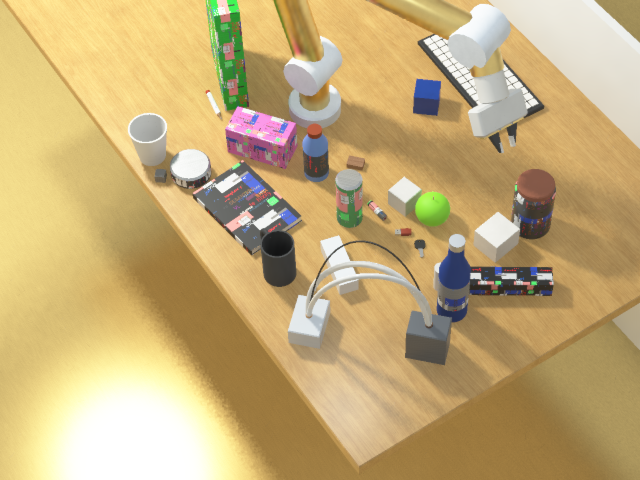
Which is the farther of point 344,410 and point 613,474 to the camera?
point 613,474

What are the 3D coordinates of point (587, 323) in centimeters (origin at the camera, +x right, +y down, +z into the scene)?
(51.8, 16.2, 298.3)

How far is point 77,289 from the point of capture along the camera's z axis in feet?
12.526

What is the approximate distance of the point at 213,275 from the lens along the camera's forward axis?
121.08 inches

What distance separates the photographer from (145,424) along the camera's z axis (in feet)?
11.779

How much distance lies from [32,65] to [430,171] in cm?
150.6

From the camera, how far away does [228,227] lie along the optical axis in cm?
312.1

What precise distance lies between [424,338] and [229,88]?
0.748 m

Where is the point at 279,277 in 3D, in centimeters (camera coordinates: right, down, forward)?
(-8.0, 7.4, 302.6)

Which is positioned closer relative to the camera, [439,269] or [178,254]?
[439,269]

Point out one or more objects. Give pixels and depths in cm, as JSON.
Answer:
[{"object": "bottle", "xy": [454, 281], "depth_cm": 288.0}, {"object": "cube", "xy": [404, 196], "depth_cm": 311.5}]

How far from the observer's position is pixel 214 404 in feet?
11.865

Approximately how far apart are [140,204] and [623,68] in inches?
54.61

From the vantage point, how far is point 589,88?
329.2 centimetres

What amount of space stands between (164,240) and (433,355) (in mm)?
1176

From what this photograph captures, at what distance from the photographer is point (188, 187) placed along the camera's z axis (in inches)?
125.73

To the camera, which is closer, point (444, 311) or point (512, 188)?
point (444, 311)

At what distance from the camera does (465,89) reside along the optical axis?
332.0 centimetres
